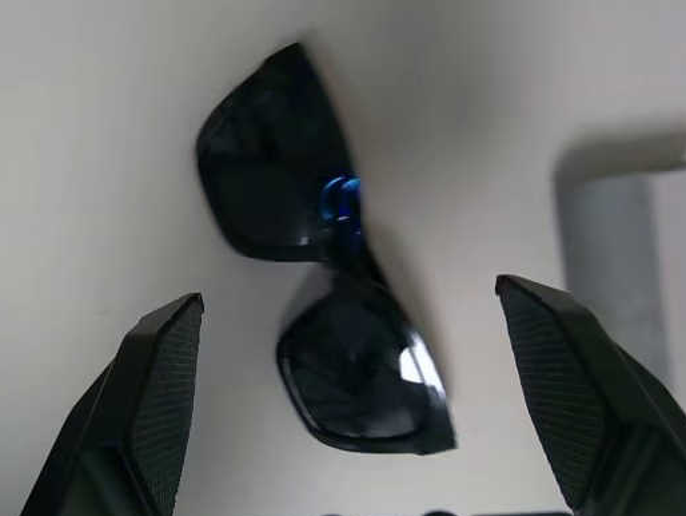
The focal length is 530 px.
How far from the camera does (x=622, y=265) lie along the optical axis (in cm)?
20.6

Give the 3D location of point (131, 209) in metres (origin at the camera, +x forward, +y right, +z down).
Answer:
(0.183, -0.075, -0.017)

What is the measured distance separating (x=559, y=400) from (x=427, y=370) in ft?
0.32

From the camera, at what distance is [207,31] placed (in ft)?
0.59

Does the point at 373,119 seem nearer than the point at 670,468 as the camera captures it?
No

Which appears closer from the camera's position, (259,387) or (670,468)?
(670,468)

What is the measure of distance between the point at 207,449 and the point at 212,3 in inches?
6.35

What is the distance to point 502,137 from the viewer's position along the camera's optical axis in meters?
0.20

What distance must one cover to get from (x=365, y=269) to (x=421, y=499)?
0.316 feet

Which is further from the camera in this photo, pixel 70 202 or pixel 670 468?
pixel 70 202

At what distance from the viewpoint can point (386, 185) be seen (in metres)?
0.20

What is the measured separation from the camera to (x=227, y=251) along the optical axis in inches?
7.44

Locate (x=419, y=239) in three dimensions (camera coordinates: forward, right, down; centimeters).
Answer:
(19.9, 2.8, -0.7)

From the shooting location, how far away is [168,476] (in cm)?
9.6

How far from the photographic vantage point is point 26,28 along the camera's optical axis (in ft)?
0.56

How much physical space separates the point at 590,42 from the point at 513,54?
0.03m

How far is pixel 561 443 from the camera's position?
9.7 centimetres

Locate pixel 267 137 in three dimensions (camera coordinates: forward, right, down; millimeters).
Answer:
(183, -26, -42)

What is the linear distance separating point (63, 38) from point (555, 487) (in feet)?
0.83

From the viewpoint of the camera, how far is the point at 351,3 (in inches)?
7.43

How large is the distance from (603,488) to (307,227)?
0.417 ft
